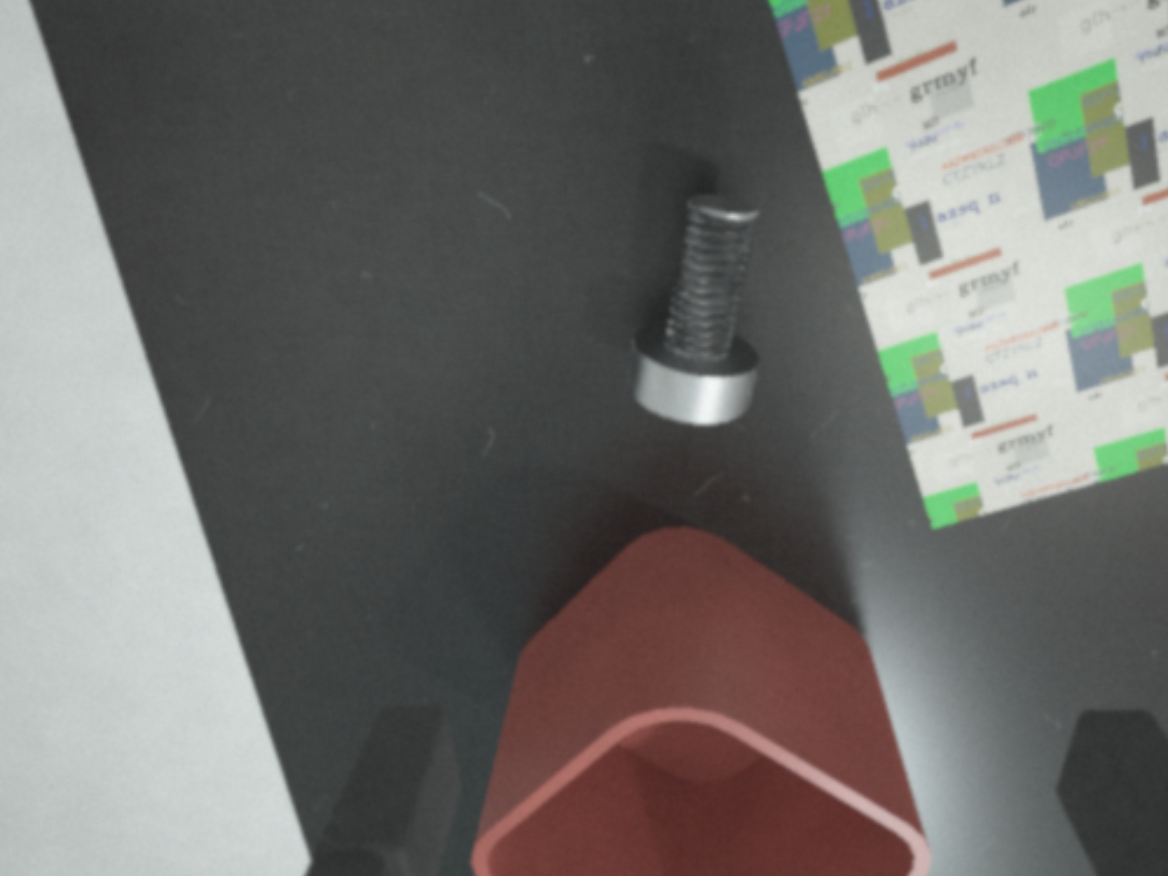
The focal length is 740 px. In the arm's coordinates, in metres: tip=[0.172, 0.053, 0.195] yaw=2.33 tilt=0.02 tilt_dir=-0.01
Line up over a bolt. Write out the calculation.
Bolt: at (701, 324)
Spot straight below the gripper: (713, 335)
Gap right in the picture ~ -0.004 m
Gap up in the picture ~ 0.005 m
Picture right, in the arm's axes = (cos(yaw), sin(yaw)) = (cos(2.33), sin(2.33)) = (-0.688, 0.725)
Picture up, in the arm's axes = (-sin(yaw), cos(yaw)) = (-0.725, -0.688)
Move = gap right * picture right + gap up * picture up = -0.004 * (-0.688, 0.725) + 0.005 * (-0.725, -0.688) = (-0.001, -0.006) m
Goal = tip + move = (0.172, 0.053) + (-0.001, -0.006) = (0.171, 0.047) m
Distance to move = sqrt((-0.001)**2 + (-0.006)**2) = 0.006 m
Already lined up (within 0.02 m)? 0.006 < 0.02, so yes
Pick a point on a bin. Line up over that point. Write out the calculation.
Bin: at (696, 783)
Spot straight below the gripper: (713, 335)
Gap right in the picture ~ -0.002 m
Gap up in the picture ~ -0.231 m
Picture right, in the arm's axes = (cos(yaw), sin(yaw)) = (cos(2.33), sin(2.33)) = (-0.688, 0.725)
Picture up, in the arm's axes = (-sin(yaw), cos(yaw)) = (-0.725, -0.688)
Move = gap right * picture right + gap up * picture up = -0.002 * (-0.688, 0.725) + (-0.231) * (-0.725, -0.688) = (0.169, 0.157) m
Goal = tip + move = (0.172, 0.053) + (0.169, 0.157) = (0.341, 0.210) m
Distance to move = sqrt(0.169**2 + 0.157**2) = 0.231 m
Already lined up (within 0.02 m)? 0.231 >= 0.02, so no
